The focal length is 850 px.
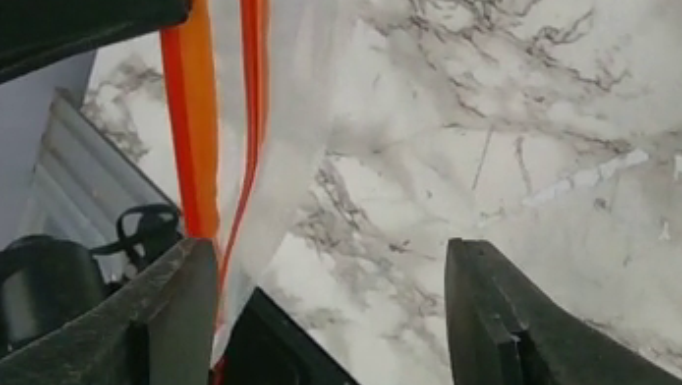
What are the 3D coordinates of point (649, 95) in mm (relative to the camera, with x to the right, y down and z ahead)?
(122, -39, 331)

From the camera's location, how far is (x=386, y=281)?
1.427ft

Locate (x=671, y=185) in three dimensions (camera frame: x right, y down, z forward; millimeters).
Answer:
(128, -3, 324)

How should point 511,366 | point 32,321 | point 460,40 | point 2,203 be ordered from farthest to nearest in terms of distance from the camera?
point 2,203, point 32,321, point 460,40, point 511,366

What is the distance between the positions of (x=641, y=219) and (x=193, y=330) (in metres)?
0.248

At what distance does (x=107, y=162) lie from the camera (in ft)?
2.161

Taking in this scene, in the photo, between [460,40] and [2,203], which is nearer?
[460,40]

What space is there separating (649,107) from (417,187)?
127mm

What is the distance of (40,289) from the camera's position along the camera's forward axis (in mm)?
447

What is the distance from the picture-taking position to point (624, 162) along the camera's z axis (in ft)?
1.110

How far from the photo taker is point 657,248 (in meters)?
0.327

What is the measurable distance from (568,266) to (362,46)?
0.556ft

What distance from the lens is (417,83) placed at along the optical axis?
16.71 inches

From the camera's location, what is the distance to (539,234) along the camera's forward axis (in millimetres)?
367

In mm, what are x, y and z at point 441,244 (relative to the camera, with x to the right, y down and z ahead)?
(48, 25, 409)

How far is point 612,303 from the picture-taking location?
341mm

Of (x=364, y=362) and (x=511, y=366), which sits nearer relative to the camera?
(x=511, y=366)

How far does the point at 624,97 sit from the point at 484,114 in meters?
0.072

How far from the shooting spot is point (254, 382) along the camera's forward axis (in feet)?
1.650

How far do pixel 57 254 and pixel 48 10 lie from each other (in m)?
0.296

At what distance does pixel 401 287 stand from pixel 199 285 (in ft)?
0.990

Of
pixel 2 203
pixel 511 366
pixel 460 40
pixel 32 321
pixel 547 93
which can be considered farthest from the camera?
pixel 2 203

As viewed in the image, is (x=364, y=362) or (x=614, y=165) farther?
(x=364, y=362)
